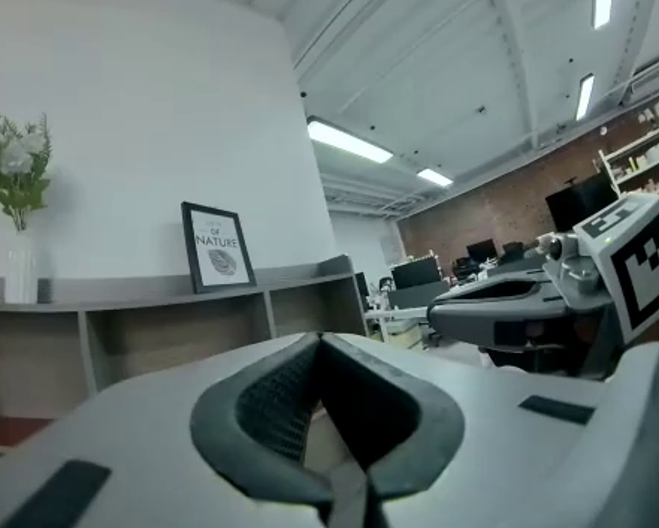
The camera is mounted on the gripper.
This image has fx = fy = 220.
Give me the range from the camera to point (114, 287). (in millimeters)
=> 347 mm
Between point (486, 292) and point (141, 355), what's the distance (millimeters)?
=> 572 mm
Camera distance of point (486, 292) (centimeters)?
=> 19.1 cm
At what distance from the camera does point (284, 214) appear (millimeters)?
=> 669 mm
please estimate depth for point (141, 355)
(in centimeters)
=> 36.7 cm
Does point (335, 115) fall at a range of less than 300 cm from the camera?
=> yes
